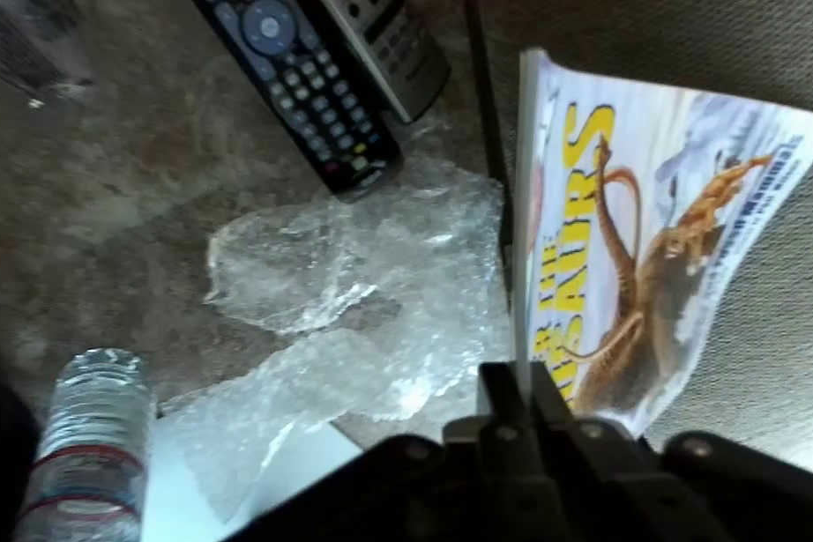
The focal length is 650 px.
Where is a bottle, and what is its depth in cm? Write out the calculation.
Position in the image: (76, 540)
Endpoints: (28, 484), (142, 501)
Apparent size = sqrt((142 - 28)^2 + (501 - 484)^2) = 115 px
Real size ≈ 6.4 cm
Depth = focal length * real size / apparent size = 650 * 6.4 / 115 = 36.2 cm
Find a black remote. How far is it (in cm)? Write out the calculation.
Position in the image: (295, 63)
Endpoints: (269, 104), (346, 49)
Apparent size = sqrt((346 - 269)^2 + (104 - 49)^2) = 95 px
Real size ≈ 4.7 cm
Depth = focal length * real size / apparent size = 650 * 4.7 / 95 = 32.2 cm
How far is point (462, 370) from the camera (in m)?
0.460
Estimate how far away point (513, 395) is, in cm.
14.7
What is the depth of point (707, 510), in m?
0.096
